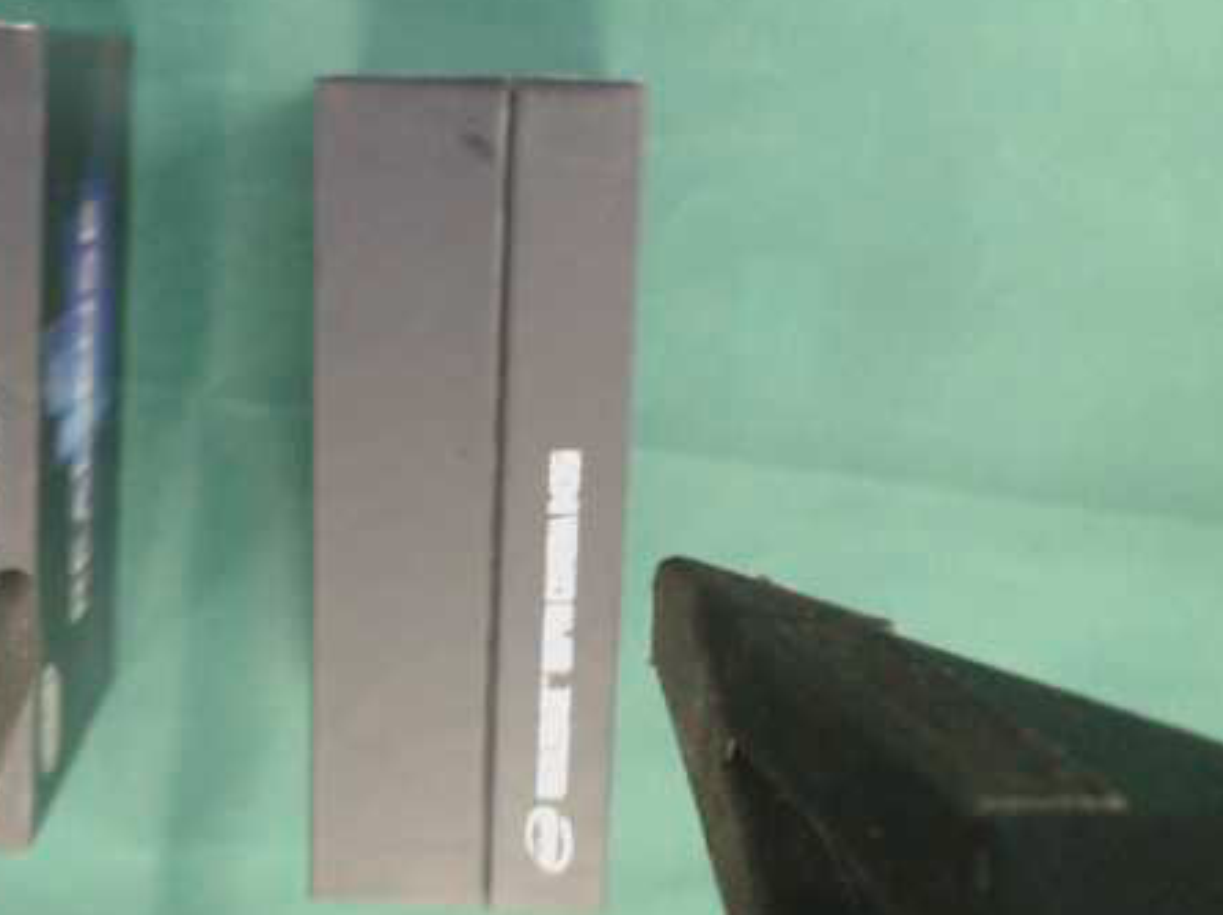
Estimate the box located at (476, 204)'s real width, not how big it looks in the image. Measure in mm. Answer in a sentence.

The width of the box located at (476, 204) is 52 millimetres.

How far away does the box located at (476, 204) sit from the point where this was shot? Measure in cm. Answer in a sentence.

The depth of the box located at (476, 204) is 28.8 centimetres.

